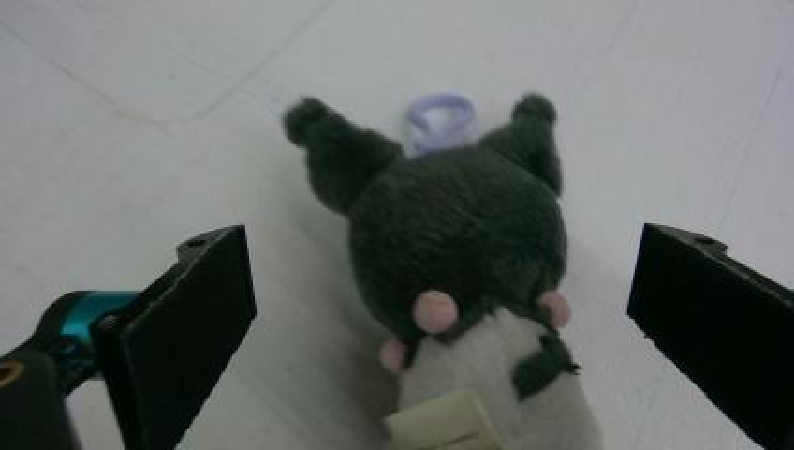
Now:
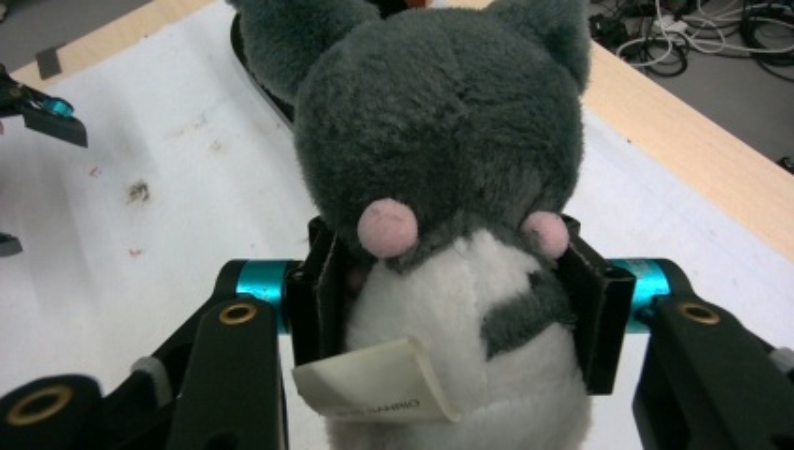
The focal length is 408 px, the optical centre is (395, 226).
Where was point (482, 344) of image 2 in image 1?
moved
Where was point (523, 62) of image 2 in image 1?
moved
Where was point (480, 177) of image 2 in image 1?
moved
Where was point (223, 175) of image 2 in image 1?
out of view
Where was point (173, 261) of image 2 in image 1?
out of view
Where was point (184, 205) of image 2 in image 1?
out of view
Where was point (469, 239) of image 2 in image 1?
moved
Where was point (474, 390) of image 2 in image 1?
moved
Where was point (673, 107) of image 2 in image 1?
out of view
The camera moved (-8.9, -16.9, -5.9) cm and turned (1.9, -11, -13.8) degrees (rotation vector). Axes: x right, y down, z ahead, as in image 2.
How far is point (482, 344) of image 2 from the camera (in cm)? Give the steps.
In image 1: it moved, so can't triangulate
Depth by eye ≈ 7.1 cm
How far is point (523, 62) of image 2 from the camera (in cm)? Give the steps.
In image 1: it moved, so can't triangulate
Depth by eye ≈ 7.3 cm
